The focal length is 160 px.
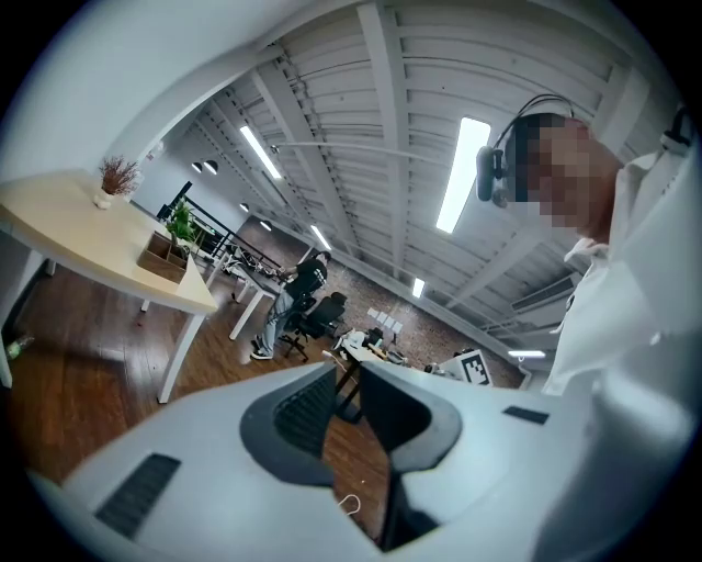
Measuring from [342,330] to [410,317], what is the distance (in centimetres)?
201.5

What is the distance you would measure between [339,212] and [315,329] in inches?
103.49

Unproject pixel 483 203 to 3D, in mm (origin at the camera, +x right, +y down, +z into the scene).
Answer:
(1571, -897, 1550)

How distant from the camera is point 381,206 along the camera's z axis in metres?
2.910

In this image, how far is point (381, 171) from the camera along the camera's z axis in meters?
2.144

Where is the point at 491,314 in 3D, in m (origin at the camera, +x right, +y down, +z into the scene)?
(3.430, 0.854, 3.254)

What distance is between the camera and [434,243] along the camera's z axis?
2.835 meters

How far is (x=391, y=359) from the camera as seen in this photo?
2.822 m

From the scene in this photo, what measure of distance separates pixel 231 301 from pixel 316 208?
3.379 m

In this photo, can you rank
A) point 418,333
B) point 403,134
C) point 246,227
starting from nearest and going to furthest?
point 403,134
point 418,333
point 246,227

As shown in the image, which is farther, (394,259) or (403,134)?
(394,259)

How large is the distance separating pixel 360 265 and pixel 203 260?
433.4 cm

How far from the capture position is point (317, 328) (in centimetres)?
239.8

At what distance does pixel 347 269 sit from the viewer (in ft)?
17.329

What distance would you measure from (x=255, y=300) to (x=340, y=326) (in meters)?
3.465

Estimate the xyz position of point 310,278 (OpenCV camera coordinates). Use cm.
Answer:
(-45.7, -1.2, 189.1)

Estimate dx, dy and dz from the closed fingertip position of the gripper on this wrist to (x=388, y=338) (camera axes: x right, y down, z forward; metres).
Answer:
(1.082, 1.628, 4.360)

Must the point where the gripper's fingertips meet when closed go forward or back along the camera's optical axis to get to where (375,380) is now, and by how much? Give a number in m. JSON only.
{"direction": "back", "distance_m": 0.023}

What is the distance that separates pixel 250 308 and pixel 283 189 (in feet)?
12.337

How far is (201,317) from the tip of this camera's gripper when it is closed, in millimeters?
842

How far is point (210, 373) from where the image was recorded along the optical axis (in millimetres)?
966

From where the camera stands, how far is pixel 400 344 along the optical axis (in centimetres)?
435.9

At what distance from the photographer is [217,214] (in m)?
4.445

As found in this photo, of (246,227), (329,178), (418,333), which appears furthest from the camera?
(246,227)

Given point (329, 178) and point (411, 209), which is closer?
point (411, 209)

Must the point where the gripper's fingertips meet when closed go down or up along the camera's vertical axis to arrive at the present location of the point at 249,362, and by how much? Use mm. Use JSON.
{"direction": "down", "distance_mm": 819}

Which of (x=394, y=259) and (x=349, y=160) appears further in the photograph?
(x=394, y=259)
